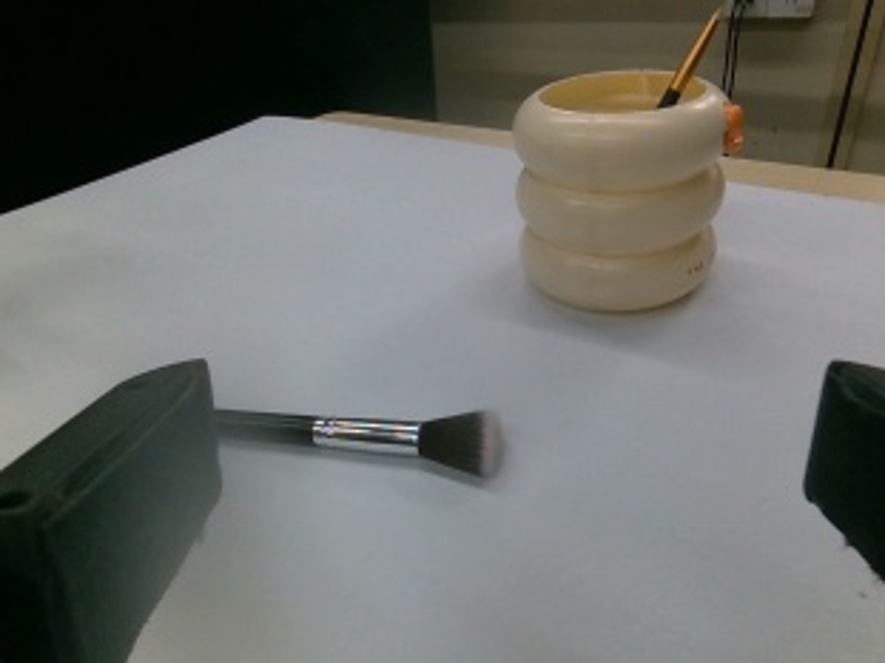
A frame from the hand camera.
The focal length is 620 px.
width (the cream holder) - 3.8 in
